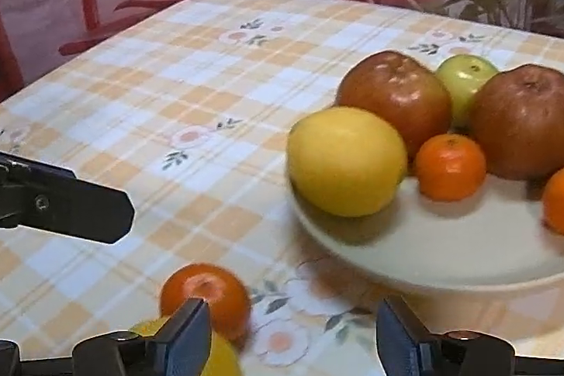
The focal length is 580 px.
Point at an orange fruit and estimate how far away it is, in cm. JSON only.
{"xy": [451, 172], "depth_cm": 28.9}
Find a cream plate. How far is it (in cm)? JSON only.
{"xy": [490, 242], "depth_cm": 27.7}
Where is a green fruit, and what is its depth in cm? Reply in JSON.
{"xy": [465, 74], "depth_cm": 33.5}
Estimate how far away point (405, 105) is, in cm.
30.8
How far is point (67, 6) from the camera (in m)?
0.702
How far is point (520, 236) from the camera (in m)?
0.276
